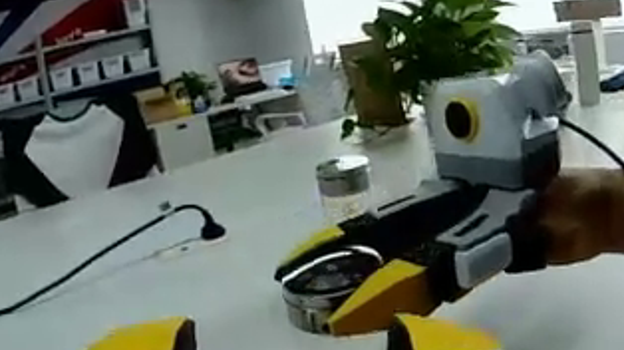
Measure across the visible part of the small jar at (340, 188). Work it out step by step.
Physical size: about 5.0 cm
Opposite edges: (319, 190), (371, 186)
Size in the image = sqrt((371 - 319)^2 + (190 - 186)^2) = 52 px
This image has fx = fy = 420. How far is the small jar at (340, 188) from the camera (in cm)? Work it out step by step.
Depth = focal length * physical size / size in the image = 420 * 5.0 / 52 = 40.4 cm
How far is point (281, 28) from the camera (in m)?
5.006
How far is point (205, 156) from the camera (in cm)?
299.5
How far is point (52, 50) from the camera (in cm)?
440.0
